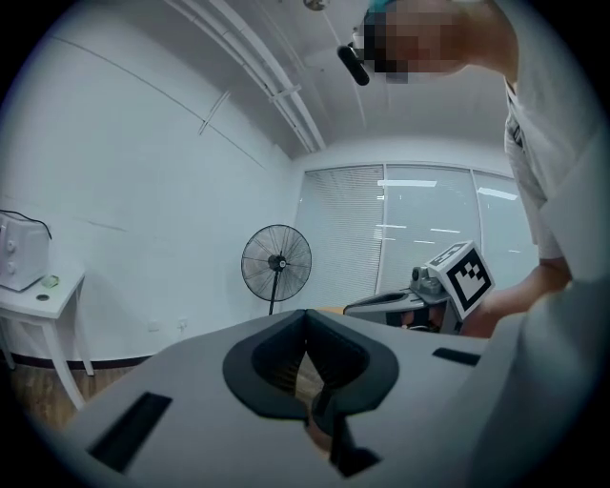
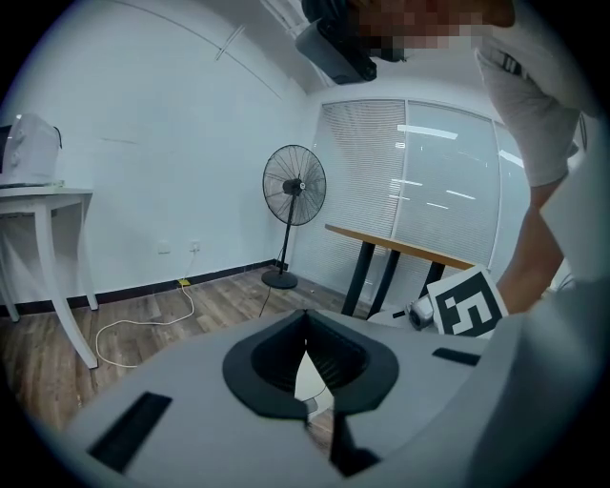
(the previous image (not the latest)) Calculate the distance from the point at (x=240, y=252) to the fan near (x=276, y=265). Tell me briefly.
It comes to 1.5 ft.
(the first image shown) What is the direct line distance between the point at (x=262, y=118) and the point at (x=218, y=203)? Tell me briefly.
Straight line: 4.6 ft.
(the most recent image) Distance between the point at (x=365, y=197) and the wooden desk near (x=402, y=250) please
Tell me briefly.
Roughly 4.1 ft.
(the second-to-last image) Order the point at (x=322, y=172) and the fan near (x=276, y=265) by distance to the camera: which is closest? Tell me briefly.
It's the fan near (x=276, y=265).
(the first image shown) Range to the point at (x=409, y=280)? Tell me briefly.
Looks like 4.2 ft.
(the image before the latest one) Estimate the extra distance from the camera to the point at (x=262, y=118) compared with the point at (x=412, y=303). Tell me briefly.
By about 4.8 ft.
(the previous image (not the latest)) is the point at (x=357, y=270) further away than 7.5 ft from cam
no
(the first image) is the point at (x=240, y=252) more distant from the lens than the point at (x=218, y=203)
yes
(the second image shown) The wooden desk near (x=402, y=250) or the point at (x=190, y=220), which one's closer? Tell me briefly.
The wooden desk near (x=402, y=250) is closer to the camera.
